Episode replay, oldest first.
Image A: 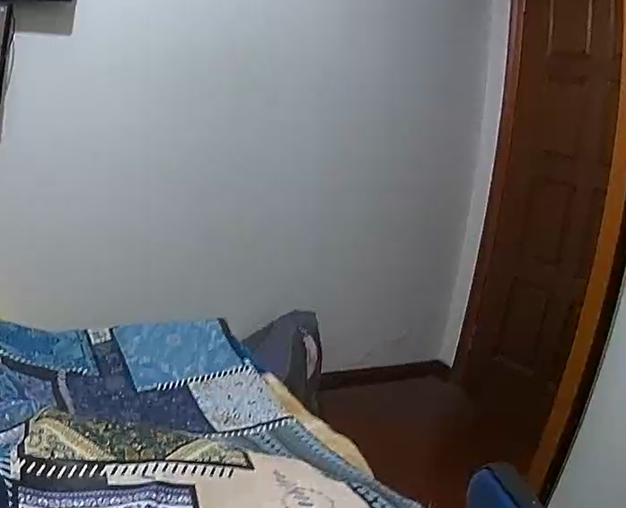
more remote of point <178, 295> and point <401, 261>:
point <401, 261>
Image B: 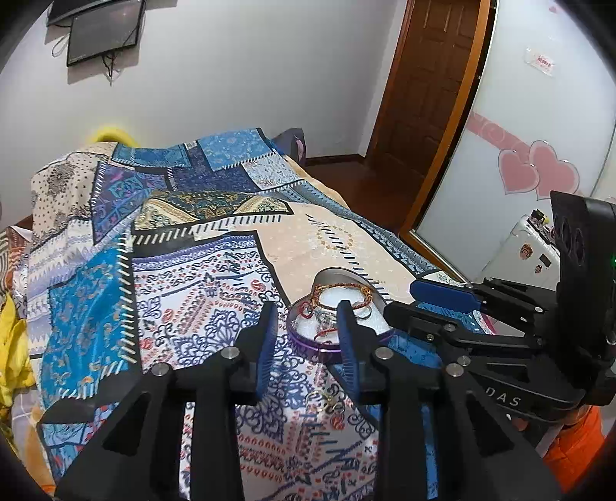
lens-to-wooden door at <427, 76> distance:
4 feet
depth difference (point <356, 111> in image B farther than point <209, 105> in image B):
2 feet
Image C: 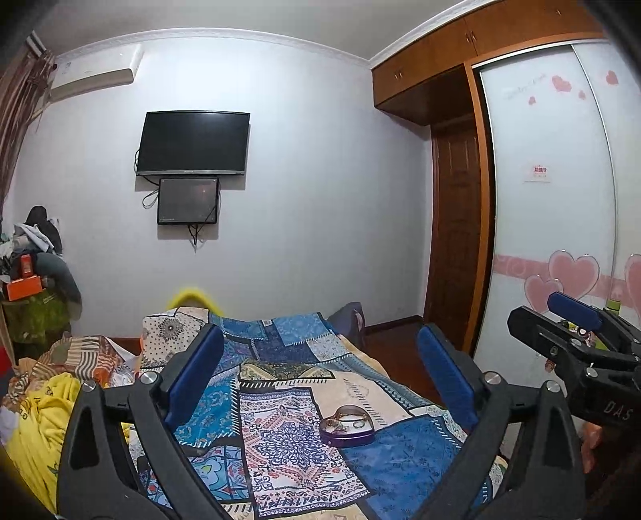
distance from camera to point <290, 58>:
5 feet
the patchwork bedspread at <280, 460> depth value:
1 foot
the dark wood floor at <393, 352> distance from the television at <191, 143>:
7 feet
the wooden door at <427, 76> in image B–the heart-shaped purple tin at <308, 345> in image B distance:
6 feet
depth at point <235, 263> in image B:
1 foot
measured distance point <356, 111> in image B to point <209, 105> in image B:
4 feet
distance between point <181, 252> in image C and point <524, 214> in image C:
6 feet
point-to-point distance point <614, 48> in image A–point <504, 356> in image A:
4 feet
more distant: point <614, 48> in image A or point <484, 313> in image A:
point <484, 313> in image A
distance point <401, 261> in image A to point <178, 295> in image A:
3 feet
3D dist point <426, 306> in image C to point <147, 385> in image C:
8 feet
